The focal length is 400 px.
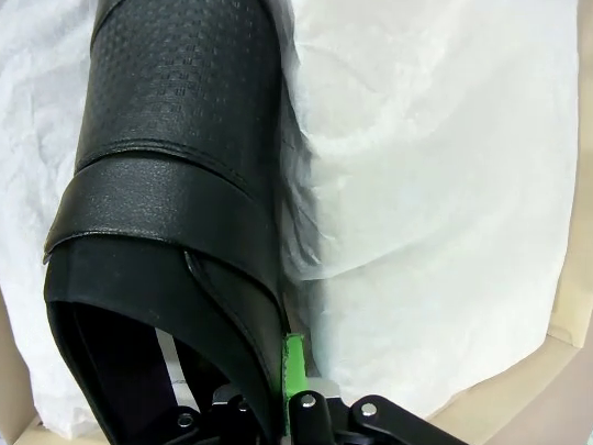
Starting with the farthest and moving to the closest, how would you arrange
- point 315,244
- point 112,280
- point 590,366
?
point 590,366
point 315,244
point 112,280

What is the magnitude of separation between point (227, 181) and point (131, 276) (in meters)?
0.031

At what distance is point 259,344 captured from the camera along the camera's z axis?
8.8cm

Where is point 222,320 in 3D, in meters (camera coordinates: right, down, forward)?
(-0.015, 0.020, 0.081)

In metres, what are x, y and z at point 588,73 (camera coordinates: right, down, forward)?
(0.161, -0.082, 0.167)

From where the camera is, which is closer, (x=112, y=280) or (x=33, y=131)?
(x=112, y=280)

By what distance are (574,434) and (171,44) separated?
39.9 cm

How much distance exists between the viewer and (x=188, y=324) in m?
0.075

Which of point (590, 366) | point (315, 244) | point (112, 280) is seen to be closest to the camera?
point (112, 280)

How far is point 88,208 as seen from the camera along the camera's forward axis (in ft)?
0.253

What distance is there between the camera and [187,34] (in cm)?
9.1

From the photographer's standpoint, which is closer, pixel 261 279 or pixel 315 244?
pixel 261 279

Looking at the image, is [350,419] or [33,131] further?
[33,131]

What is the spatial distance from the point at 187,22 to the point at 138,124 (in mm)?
30

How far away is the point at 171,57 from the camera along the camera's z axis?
0.296ft

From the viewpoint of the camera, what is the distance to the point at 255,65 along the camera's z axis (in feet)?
0.331

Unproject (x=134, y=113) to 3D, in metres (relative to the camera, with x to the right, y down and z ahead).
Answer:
(-0.038, -0.026, 0.087)

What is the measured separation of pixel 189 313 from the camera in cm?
7.5

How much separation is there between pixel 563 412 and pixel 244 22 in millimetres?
351

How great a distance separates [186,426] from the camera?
0.287ft

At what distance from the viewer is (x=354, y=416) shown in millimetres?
91
